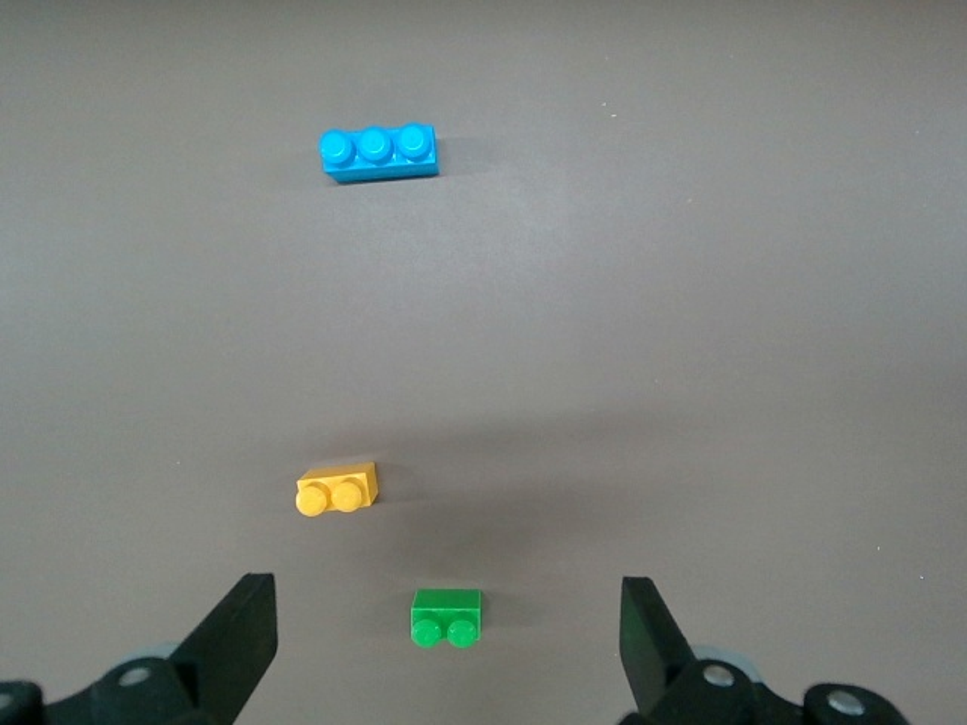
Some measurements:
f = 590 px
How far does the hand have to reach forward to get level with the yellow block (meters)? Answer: 0.332
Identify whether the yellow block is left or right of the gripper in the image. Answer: left
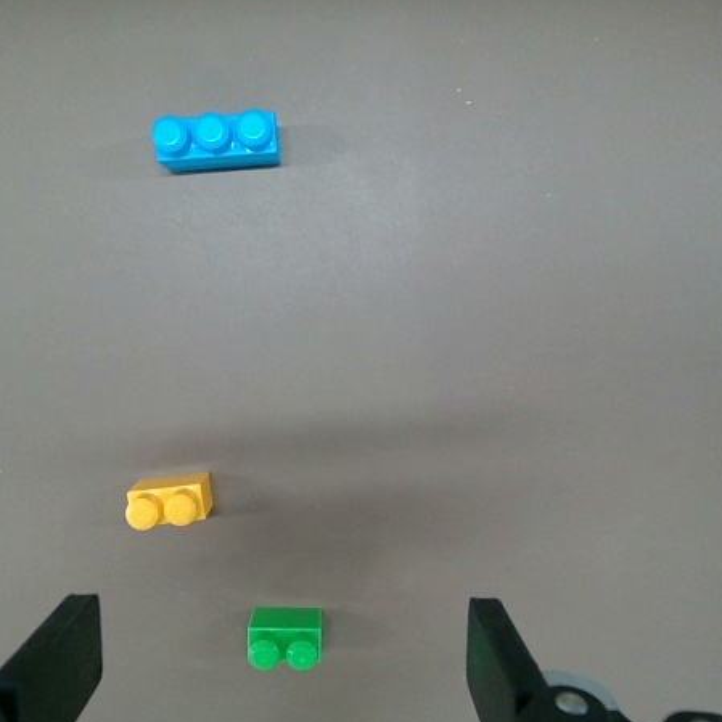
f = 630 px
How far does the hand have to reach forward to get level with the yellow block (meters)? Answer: 0.333
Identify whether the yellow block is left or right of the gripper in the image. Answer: left
